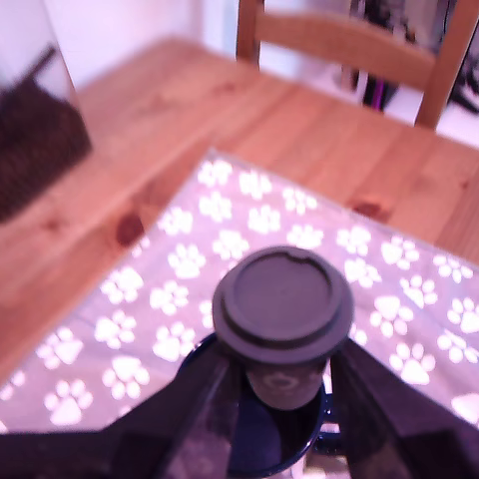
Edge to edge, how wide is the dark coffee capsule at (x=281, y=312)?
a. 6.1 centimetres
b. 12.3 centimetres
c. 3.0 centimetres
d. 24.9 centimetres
c
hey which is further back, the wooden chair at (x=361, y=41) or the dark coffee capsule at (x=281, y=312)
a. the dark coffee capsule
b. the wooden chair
b
